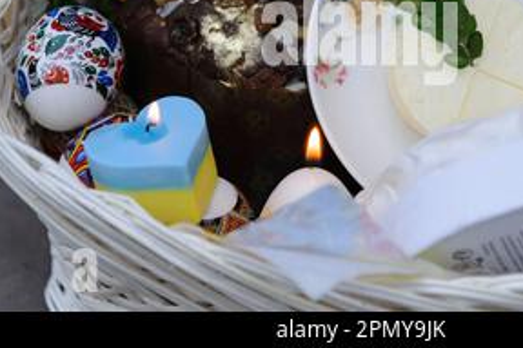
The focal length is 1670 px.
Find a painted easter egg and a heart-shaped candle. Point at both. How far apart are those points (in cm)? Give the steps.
Painted easter egg: at (69, 67), depth ≈ 73.2 cm
Heart-shaped candle: at (158, 160), depth ≈ 67.3 cm
Difference in the image plane ≈ 5.9 cm
Depth difference = 73.2 − 67.3 = 5.9 cm
Total distance = √(difference in the image plane² + depth difference²) = √(5.9² + 5.9²) = 8.3 cm
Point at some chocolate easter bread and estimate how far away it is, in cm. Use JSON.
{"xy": [227, 22], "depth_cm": 75.5}
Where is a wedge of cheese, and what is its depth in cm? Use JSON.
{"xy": [482, 82], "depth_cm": 74.2}
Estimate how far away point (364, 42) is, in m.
0.77
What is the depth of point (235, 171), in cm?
76.6
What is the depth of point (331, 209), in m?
0.65
